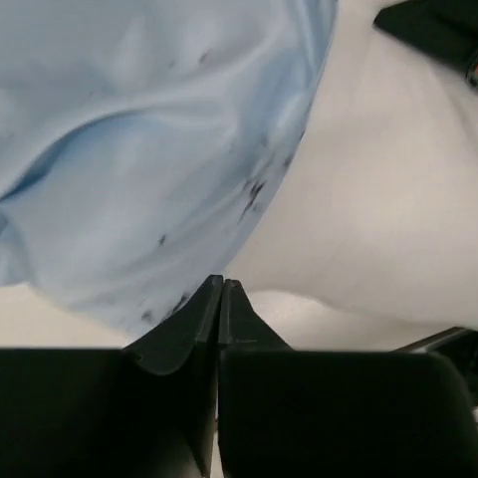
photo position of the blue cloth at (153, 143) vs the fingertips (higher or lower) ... higher
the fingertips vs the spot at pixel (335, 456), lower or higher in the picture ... higher
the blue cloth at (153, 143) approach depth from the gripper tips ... 0.149 meters
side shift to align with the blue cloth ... left by 0.055 meters
